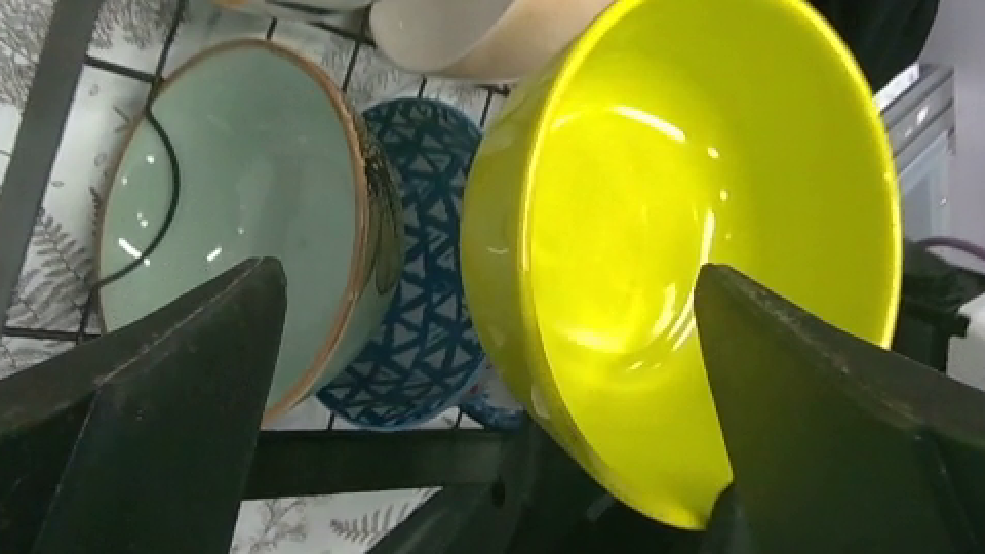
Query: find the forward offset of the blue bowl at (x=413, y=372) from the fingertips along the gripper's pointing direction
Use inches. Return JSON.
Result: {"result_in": 1.6}
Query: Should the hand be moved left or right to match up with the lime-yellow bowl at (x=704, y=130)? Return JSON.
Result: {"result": "right"}
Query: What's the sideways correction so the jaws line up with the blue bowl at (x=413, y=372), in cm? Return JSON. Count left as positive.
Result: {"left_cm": 2.6}
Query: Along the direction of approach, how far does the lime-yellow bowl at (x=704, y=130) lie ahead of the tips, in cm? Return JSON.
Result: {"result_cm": 6.2}
